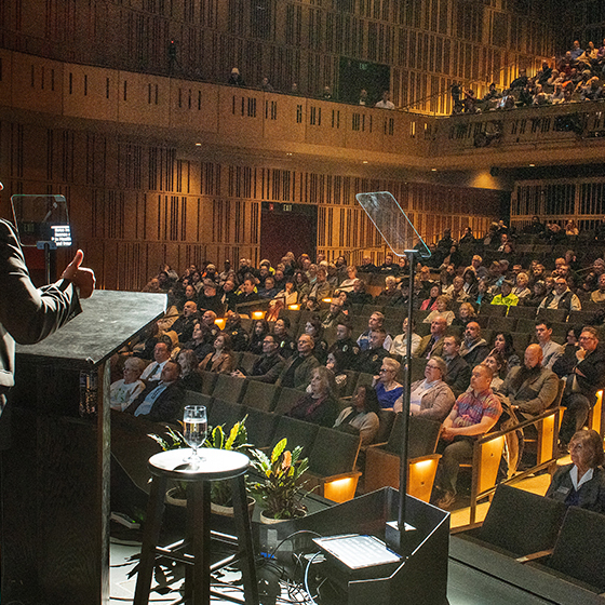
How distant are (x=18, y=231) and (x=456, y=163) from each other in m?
10.9

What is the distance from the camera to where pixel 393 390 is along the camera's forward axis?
456 cm

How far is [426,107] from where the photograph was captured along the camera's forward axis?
14.5 meters

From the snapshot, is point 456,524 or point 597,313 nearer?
point 456,524

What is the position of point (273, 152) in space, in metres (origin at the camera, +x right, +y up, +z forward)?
(-0.43, 2.24, 11.34)

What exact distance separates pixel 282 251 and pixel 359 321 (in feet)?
21.0

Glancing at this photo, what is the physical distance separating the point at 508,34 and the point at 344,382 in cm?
1238

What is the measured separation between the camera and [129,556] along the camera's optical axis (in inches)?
85.3

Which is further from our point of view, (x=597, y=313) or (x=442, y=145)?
(x=442, y=145)

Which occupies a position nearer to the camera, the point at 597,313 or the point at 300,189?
the point at 597,313

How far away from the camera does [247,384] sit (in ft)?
16.0

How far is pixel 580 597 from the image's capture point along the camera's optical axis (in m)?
2.06

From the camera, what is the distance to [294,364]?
5.41 metres

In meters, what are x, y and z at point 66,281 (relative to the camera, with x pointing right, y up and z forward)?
(-0.49, 0.04, 1.53)

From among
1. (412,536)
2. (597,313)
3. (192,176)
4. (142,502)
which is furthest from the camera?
(192,176)

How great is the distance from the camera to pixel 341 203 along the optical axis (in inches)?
540

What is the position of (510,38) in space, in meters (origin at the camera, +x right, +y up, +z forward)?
(4.12, 5.24, 15.21)

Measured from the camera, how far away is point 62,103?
9.17m

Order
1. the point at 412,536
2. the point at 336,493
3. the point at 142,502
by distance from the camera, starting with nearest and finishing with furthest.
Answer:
1. the point at 412,536
2. the point at 142,502
3. the point at 336,493

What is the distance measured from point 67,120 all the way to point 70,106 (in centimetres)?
46

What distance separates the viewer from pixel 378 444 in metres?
3.87

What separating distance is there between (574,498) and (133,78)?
26.9 feet

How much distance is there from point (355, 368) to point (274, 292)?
3.87 m
